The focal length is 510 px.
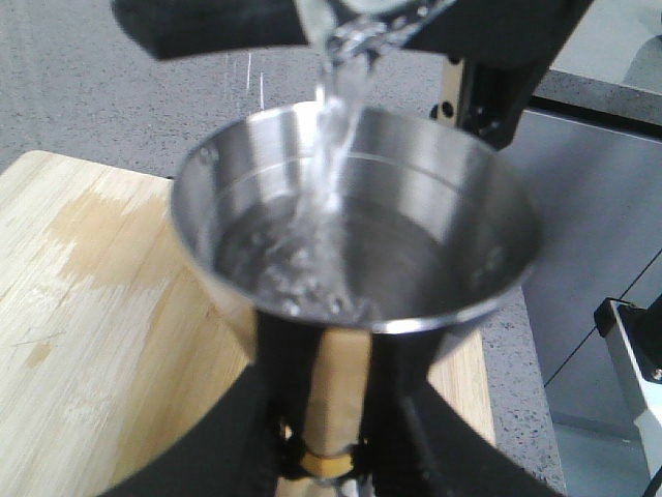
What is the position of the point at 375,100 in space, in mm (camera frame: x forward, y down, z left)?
(497, -123, -43)

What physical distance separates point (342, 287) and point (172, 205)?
0.048 m

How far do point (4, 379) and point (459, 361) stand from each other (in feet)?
0.667

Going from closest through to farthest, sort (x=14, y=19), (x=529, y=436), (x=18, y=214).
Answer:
(x=529, y=436) < (x=18, y=214) < (x=14, y=19)

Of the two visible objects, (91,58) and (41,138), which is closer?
(41,138)

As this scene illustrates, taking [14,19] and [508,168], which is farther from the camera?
[14,19]

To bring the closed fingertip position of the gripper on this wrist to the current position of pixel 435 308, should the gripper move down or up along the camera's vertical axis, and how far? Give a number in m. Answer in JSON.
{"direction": "up", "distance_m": 0.017}

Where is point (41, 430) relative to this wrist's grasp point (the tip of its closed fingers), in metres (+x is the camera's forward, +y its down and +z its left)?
(0.079, 0.044, 0.110)

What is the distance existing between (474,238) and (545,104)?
70.1 cm

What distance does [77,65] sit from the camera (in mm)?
436

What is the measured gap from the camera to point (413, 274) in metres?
0.102

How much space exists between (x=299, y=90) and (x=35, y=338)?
0.327 meters

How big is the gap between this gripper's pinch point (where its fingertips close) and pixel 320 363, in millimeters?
58

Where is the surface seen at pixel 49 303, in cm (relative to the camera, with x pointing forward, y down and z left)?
(23.8, 3.5, 13.0)

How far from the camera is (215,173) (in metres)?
0.083

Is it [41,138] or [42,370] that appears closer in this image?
[42,370]

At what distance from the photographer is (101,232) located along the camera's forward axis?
0.277m

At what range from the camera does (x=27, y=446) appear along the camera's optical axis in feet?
0.625

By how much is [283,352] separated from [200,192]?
0.102 ft

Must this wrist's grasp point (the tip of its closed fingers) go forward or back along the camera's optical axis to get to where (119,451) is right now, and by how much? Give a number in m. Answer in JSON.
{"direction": "forward", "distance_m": 0.079}

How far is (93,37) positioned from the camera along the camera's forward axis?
0.480 meters

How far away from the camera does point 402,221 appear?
0.102m

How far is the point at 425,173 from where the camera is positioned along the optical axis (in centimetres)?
9.5

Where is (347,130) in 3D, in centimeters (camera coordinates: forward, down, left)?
(9.4, -1.8, -0.3)

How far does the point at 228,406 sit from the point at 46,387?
16.5cm

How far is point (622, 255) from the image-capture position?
2.832 feet

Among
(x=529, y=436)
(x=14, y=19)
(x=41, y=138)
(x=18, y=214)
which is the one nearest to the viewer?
(x=529, y=436)
